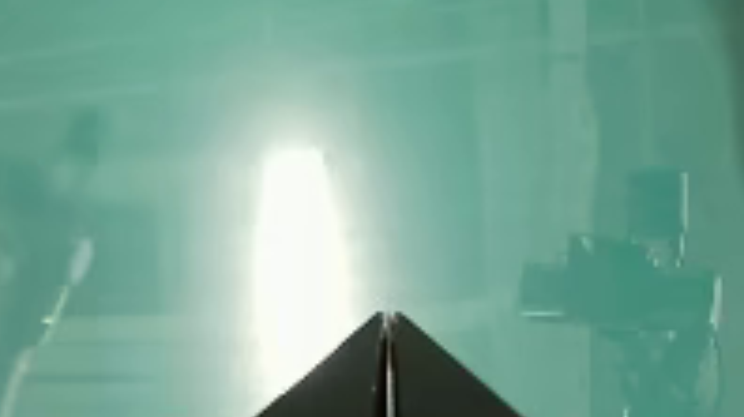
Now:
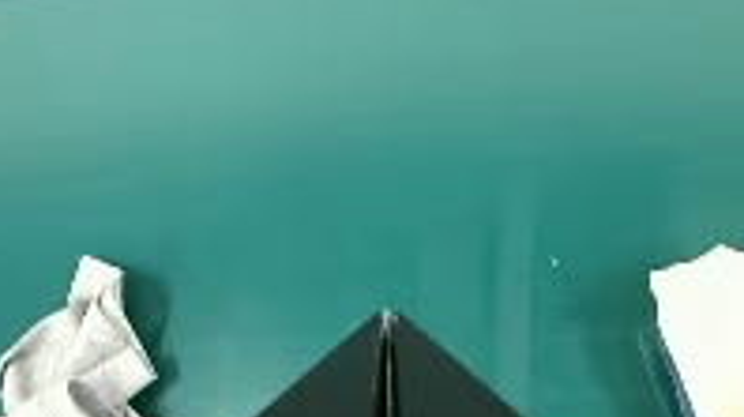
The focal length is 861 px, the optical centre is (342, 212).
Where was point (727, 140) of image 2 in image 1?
out of view
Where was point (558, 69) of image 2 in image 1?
out of view
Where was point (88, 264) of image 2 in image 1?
out of view
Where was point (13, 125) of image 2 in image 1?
out of view
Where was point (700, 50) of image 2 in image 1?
out of view
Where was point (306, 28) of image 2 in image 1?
out of view
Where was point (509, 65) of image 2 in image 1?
out of view
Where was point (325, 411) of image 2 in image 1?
on the gripper
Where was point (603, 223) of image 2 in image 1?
out of view
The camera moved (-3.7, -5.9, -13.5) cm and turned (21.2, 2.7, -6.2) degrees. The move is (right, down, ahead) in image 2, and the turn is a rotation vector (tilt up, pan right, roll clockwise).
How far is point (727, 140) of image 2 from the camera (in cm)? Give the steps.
Match in image 1: out of view, so can't triangulate
Depth by eye ~ 53.7 cm
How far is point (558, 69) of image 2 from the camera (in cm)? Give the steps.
Match in image 1: out of view, so can't triangulate
Depth by eye ~ 58.4 cm
